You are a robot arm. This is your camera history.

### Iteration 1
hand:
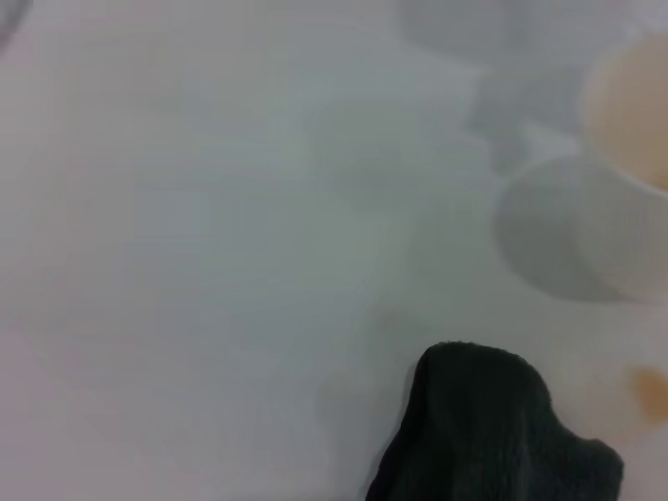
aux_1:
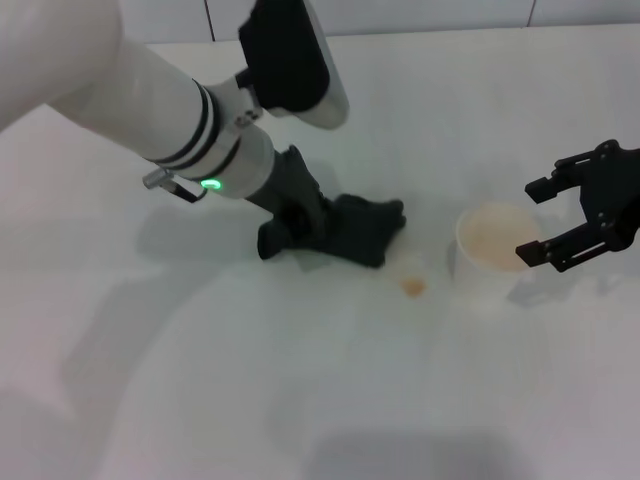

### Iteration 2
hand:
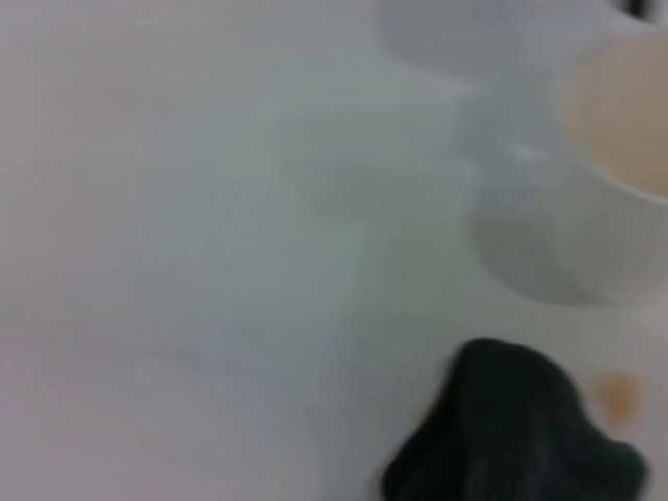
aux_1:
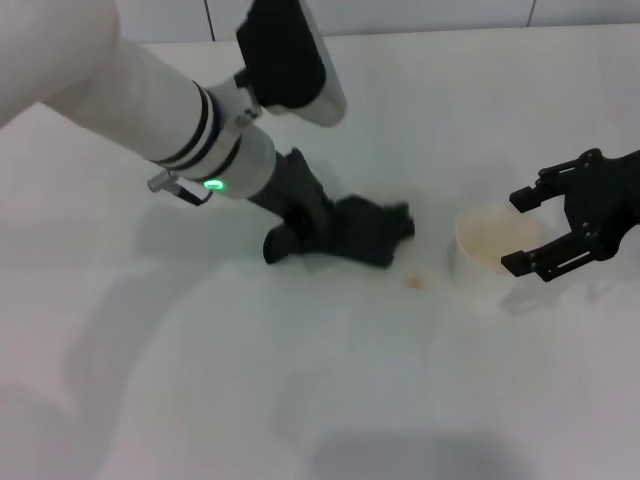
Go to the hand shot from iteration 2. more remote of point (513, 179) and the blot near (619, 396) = point (513, 179)
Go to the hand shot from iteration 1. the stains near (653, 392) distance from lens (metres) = 0.231
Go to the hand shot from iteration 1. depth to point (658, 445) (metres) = 0.222
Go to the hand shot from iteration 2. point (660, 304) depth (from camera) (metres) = 0.247
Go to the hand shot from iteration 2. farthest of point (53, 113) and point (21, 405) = point (53, 113)
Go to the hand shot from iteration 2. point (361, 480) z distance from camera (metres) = 0.225
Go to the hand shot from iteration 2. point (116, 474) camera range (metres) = 0.236
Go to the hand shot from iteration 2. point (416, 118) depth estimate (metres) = 0.307
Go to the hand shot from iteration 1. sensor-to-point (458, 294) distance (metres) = 0.261
